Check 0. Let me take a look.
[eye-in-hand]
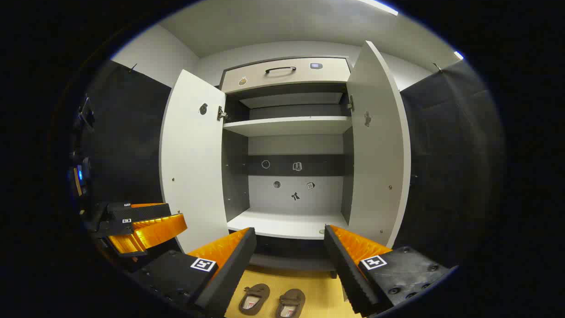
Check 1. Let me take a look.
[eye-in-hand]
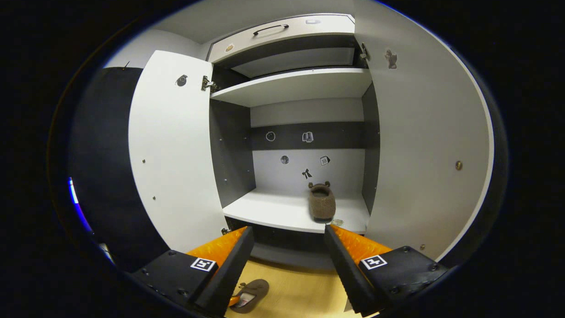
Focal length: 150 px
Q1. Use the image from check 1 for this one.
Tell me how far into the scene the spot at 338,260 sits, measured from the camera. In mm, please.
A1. The image puts the spot at 338,260 at a depth of 83 millimetres.

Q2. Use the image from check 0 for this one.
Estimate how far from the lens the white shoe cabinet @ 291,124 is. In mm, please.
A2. From the lens, the white shoe cabinet @ 291,124 is about 557 millimetres away.

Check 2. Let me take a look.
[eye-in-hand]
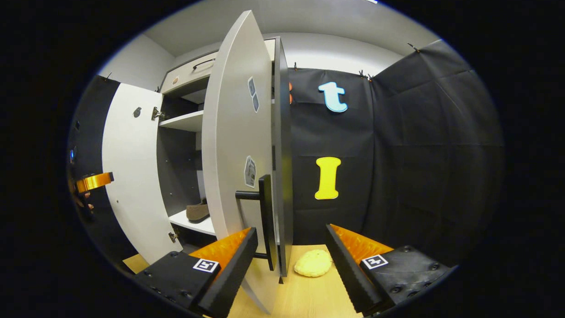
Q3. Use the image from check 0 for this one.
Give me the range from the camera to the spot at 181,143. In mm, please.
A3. The spot at 181,143 appears at a camera distance of 337 millimetres.

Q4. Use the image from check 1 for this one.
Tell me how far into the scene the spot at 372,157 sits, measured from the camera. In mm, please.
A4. Seen from the camera, the spot at 372,157 lies at a depth of 413 millimetres.

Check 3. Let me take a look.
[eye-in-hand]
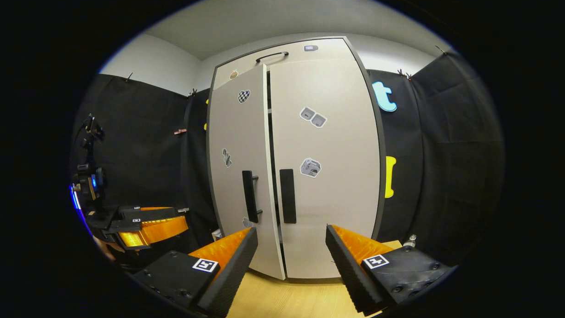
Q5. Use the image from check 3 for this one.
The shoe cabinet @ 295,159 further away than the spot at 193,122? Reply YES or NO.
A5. NO

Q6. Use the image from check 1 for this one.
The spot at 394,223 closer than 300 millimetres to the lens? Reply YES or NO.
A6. YES

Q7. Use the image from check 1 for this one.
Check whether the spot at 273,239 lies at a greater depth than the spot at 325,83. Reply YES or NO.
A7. YES

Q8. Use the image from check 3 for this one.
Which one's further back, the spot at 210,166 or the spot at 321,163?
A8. Of the two, the spot at 210,166 and the spot at 321,163, the farther is the spot at 210,166.

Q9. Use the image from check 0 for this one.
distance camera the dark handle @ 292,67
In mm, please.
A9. The dark handle @ 292,67 appears at a camera distance of 481 millimetres.

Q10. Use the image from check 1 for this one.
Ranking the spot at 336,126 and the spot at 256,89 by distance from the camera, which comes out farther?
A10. Depth comparison of the spot at 336,126 and the spot at 256,89: the farther is the spot at 336,126.

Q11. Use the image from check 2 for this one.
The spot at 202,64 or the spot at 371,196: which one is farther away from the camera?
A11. Between the spot at 202,64 and the spot at 371,196, the more distant from the lens is the spot at 371,196.

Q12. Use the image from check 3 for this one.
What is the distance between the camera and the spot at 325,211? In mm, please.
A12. From where the picture was taken, the spot at 325,211 is about 315 millimetres away.

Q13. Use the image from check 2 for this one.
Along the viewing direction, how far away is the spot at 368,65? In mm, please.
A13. The camera sees the spot at 368,65 at a depth of 870 millimetres.

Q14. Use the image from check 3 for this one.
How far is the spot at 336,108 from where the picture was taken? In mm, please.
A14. Looking through the camera, the spot at 336,108 is about 303 millimetres away.

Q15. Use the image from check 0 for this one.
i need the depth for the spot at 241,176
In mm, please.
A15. The depth at the spot at 241,176 is 706 millimetres.

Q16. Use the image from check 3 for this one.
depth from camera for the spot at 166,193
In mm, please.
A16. Measured from the camera, the spot at 166,193 is 896 millimetres away.

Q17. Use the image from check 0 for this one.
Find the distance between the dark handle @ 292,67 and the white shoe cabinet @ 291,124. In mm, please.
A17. Straight-line distance, the dark handle @ 292,67 to the white shoe cabinet @ 291,124: 275 millimetres.

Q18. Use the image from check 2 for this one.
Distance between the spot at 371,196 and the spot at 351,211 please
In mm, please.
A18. The Euclidean distance from the spot at 371,196 to the spot at 351,211 measures 189 millimetres.

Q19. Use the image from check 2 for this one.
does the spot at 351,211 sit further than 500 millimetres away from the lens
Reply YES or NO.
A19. YES

